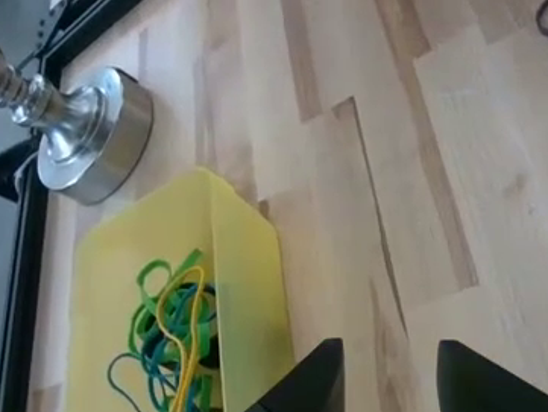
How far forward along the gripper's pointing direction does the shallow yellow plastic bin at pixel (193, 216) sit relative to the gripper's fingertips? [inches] About 8.5 in.
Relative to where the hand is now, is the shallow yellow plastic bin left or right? Left.
